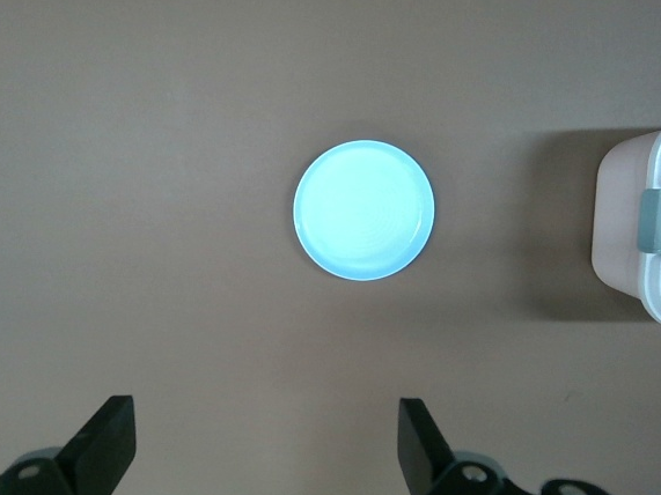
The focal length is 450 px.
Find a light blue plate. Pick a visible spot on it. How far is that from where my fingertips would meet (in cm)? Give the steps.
Where the fingertips would meet: pixel (266, 423), depth: about 16.4 cm
Light blue plate: pixel (366, 211), depth: about 60.8 cm
Ahead = object depth - fingertip depth = 60.8 - 16.4 = 44.4 cm
Right of the fingertips: about 10.8 cm
Down from the fingertips: about -12.0 cm
Straight-line distance = sqrt(ahead^2 + right^2 + down^2) = sqrt(44.4^2 + 10.8^2 + (-12.0)^2) = 47.2 cm
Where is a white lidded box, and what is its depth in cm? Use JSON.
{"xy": [629, 219], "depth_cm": 50.2}
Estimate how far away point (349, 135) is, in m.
0.605
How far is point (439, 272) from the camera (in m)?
0.623
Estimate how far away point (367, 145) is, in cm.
59.1
